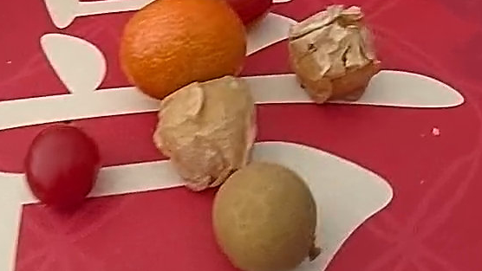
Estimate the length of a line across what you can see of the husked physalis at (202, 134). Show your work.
Actual size ≈ 2.8 cm
Opposite edges: (168, 159), (253, 97)
Size in the image = √((253 - 168)² + (159 - 97)²) = 105 px
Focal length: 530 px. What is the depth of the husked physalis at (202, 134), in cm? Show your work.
Distance from the camera = focal length · actual size / size in the image = 530 · 2.8 / 105 = 14.1 cm
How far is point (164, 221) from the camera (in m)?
0.14
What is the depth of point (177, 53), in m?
0.14
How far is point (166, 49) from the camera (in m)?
0.14
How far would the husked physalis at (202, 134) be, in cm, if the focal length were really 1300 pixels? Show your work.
Distance from the camera = focal length · actual size / size in the image = 1300 · 2.8 / 105 = 34.7 cm
